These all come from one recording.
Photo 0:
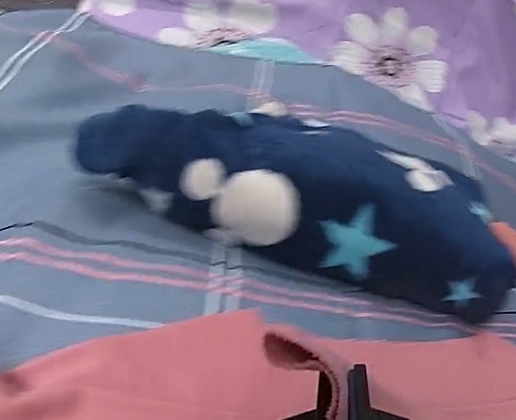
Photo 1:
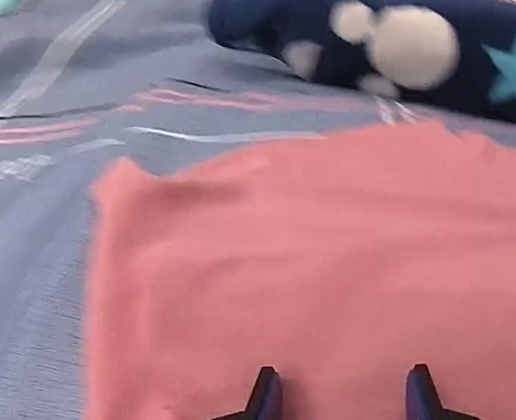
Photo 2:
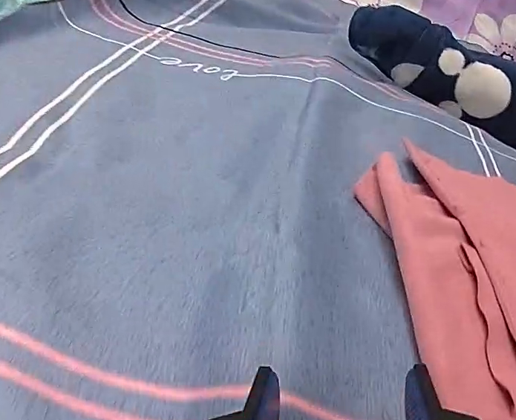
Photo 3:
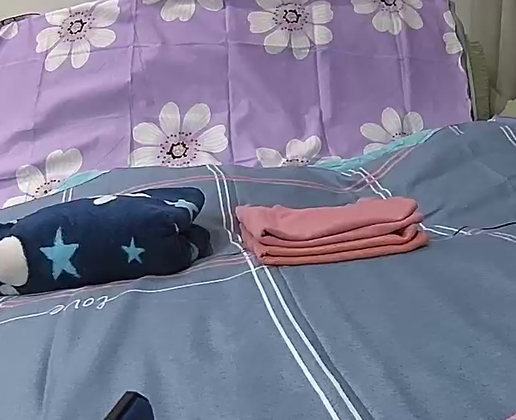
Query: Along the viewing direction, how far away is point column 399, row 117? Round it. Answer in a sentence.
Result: It's 48 inches away.
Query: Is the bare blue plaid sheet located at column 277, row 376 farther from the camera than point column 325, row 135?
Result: No.
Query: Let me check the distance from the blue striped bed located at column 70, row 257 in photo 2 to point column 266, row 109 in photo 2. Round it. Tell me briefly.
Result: Estimated: 7 inches.
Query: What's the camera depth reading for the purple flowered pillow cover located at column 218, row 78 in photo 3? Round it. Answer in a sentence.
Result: I'd estimate 45 inches.
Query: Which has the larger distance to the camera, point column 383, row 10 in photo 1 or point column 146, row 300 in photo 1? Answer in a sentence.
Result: I think point column 383, row 10 in photo 1.
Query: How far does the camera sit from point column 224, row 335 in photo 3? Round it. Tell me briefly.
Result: Maybe 15 inches.
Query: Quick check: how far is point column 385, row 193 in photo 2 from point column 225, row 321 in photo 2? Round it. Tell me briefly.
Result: Just about 4 inches.
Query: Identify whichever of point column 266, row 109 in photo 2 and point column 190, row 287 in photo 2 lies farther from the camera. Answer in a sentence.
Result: It would be point column 266, row 109 in photo 2.
